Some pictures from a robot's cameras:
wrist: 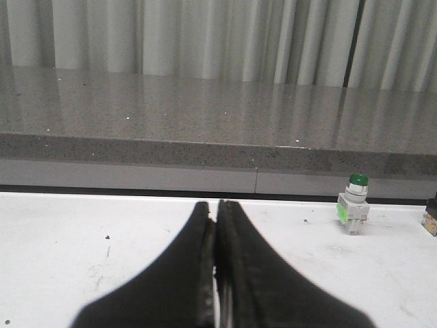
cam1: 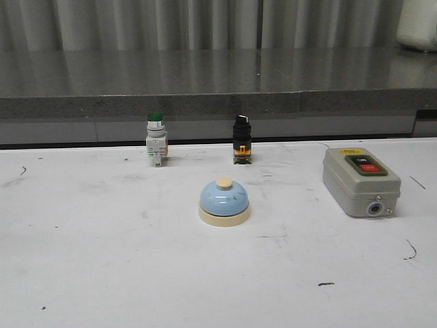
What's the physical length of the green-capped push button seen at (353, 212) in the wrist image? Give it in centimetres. 8.5
